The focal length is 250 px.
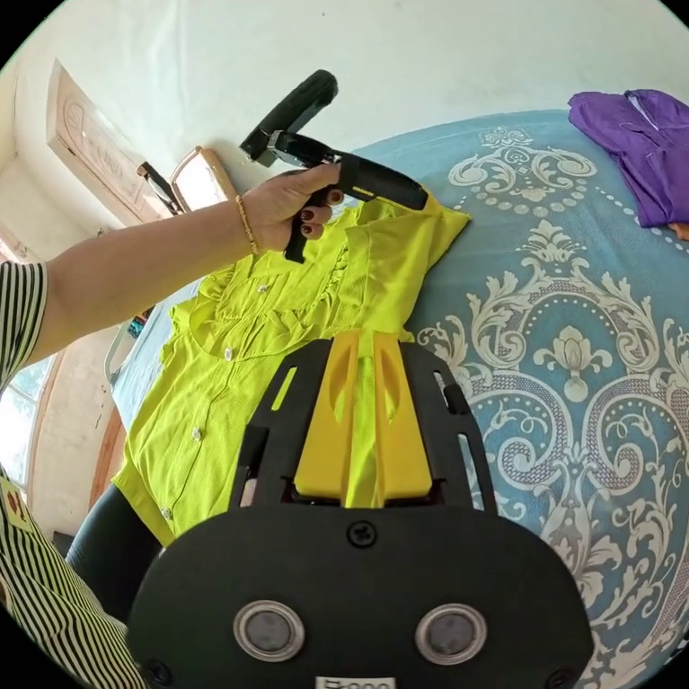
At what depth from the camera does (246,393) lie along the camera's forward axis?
404 millimetres

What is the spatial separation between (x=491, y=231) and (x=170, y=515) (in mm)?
739

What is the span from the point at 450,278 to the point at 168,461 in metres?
0.645

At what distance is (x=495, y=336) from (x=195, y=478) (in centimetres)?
51.2

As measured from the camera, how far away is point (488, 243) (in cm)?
30.3

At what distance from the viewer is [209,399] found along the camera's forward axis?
451mm

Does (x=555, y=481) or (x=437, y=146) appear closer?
(x=555, y=481)

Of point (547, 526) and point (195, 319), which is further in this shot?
point (195, 319)

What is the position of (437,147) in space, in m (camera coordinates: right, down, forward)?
(0.247, -0.537, 0.530)

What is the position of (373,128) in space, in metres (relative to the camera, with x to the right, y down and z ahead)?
(0.093, -0.798, 0.725)

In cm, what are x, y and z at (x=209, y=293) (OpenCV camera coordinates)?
(-41.1, -15.2, 69.7)

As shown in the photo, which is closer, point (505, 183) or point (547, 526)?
point (547, 526)

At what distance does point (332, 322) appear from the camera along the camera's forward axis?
0.374 meters

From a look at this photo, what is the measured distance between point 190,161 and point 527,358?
5.415 feet

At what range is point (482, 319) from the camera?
25.8 cm

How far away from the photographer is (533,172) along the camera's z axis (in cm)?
32.3

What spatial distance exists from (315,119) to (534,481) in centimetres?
119.3

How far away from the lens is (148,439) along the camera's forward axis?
51.6 centimetres

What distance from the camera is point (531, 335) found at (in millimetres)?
218

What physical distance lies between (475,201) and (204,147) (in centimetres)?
143.1

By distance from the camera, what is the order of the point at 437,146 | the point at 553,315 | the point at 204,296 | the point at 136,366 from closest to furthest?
the point at 553,315 → the point at 437,146 → the point at 204,296 → the point at 136,366

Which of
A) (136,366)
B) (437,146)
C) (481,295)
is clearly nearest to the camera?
(481,295)

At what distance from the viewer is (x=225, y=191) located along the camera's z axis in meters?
1.127
